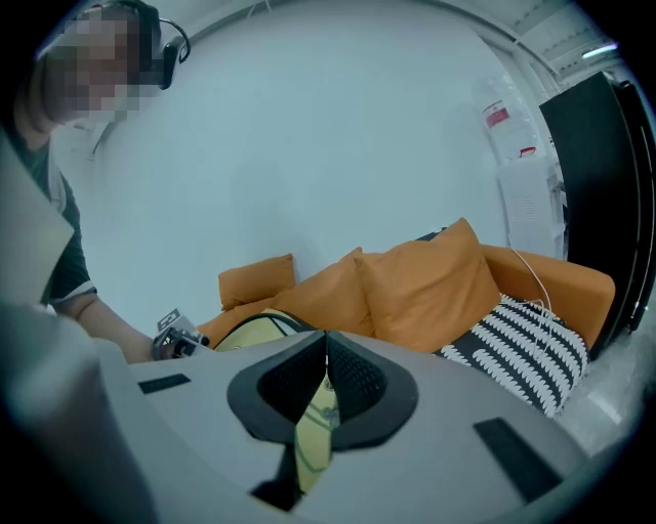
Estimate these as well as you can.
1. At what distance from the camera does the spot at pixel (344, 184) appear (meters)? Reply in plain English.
The distance from the camera to the spot at pixel (344, 184) is 0.592 m.
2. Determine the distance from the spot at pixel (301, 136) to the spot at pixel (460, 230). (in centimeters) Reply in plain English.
The distance from the spot at pixel (301, 136) to the spot at pixel (460, 230) is 72.5 cm.
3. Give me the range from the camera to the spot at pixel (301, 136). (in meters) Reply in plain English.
The depth of the spot at pixel (301, 136) is 0.559 m.
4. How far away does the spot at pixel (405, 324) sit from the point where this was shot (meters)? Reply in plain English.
The camera sees the spot at pixel (405, 324) at a depth of 0.368 m.
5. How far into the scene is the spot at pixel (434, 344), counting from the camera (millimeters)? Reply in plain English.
The range from the camera to the spot at pixel (434, 344) is 351 mm.
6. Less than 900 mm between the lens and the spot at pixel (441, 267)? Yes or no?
Yes
